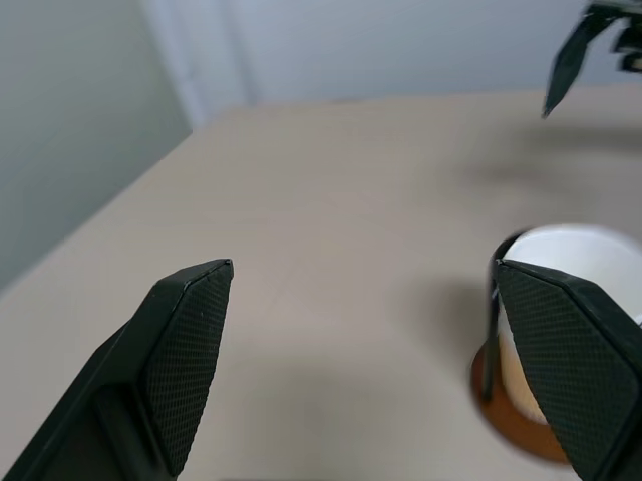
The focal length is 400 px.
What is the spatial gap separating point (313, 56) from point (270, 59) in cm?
11.4

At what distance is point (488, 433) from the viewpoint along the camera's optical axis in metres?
0.274

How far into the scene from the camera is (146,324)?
6.6 cm

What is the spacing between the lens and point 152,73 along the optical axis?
3.148ft

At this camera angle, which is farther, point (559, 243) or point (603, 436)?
point (559, 243)

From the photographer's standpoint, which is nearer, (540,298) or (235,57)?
(540,298)

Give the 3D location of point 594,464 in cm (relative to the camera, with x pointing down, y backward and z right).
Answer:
(3.8, -6.7, 4.6)

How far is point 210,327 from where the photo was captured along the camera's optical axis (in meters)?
0.085

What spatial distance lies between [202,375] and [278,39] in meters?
0.972

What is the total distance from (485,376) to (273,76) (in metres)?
0.900

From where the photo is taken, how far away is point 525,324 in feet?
0.297

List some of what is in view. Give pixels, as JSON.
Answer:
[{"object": "holder", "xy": [508, 406]}]

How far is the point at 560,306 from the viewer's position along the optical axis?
0.076 meters

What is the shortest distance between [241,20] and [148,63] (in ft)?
0.825

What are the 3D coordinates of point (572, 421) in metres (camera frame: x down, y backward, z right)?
(0.033, -0.073, 0.047)

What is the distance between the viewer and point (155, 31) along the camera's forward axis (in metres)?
0.955

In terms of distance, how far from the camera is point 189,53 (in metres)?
1.009
